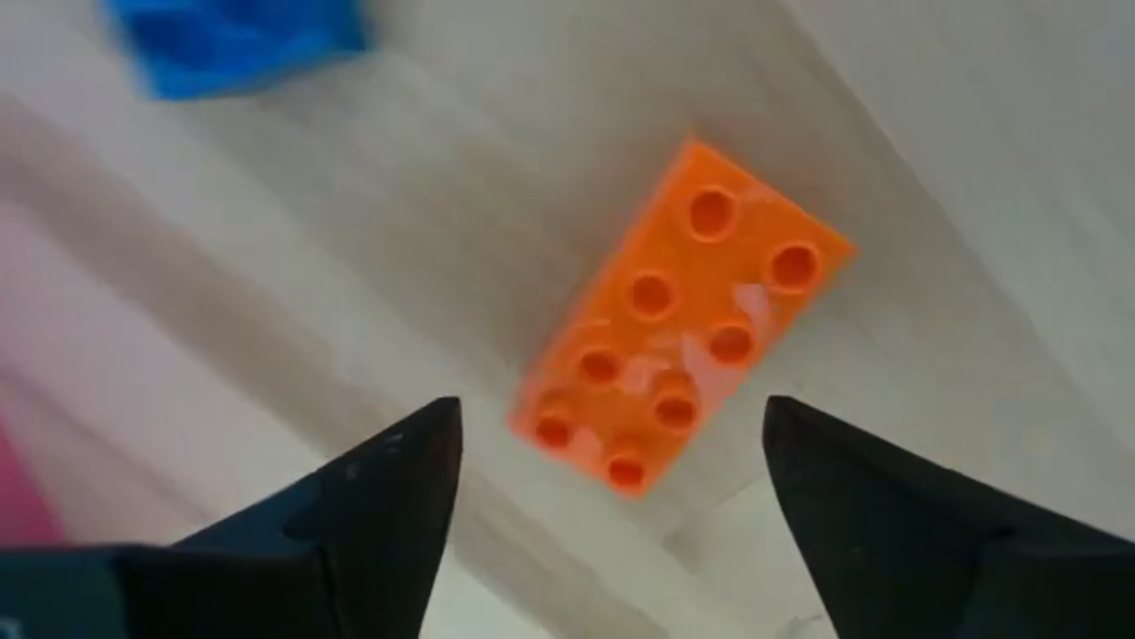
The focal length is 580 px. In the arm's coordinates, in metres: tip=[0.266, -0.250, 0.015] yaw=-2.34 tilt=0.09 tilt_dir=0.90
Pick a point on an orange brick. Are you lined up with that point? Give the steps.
Orange brick: pixel (683, 338)
Where the gripper would land: (625, 425)
Error right in the image ~ 0.010 m
Error up in the image ~ 0.018 m
Image right, in the arm's axes = (cos(yaw), sin(yaw)) = (cos(-2.34), sin(-2.34)) = (-0.696, -0.718)
Image up, in the arm's axes = (-sin(yaw), cos(yaw)) = (0.718, -0.696)
Move = error right * image right + error up * image up = 0.010 * (-0.696, -0.718) + 0.018 * (0.718, -0.696) = (0.006, -0.020) m
Goal = tip + move = (0.266, -0.250) + (0.006, -0.020) = (0.272, -0.270) m
Length of the move = sqrt(0.006**2 + (-0.020)**2) = 0.021 m
Lined up (within 0.02 m)? 0.021 >= 0.02, so no
